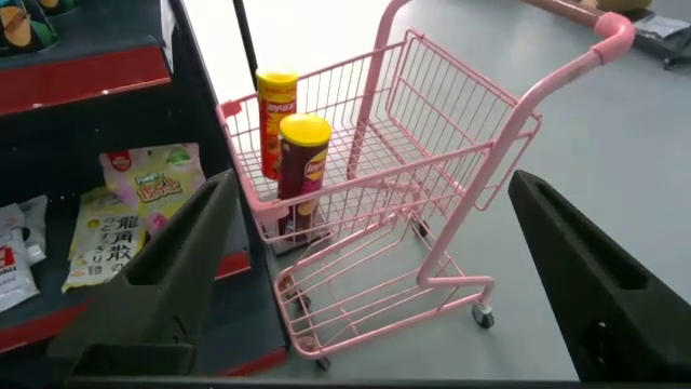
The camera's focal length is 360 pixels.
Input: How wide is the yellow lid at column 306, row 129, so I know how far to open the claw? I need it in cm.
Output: about 6.8 cm
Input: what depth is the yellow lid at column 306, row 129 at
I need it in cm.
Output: about 47.2 cm
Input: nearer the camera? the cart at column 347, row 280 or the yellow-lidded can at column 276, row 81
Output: the yellow-lidded can
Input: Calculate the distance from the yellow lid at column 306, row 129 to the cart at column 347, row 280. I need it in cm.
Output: about 87.4 cm
